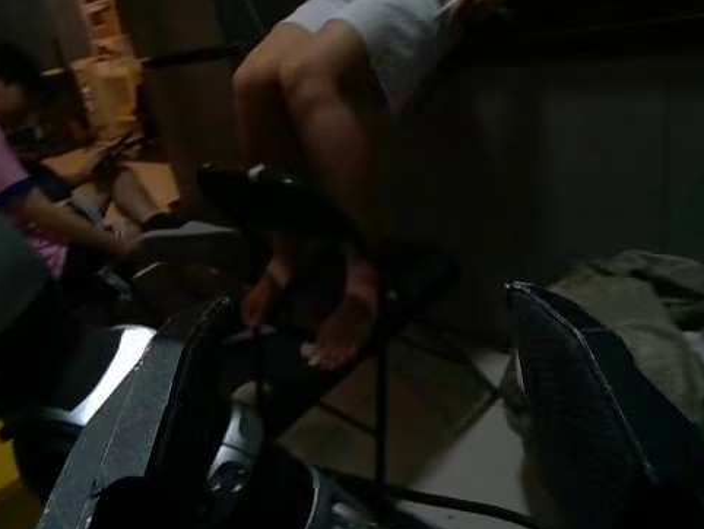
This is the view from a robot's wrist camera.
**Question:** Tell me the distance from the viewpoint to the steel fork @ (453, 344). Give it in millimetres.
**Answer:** can't see any steel fork

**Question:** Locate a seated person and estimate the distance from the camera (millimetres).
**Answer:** (364, 43), 956 millimeters

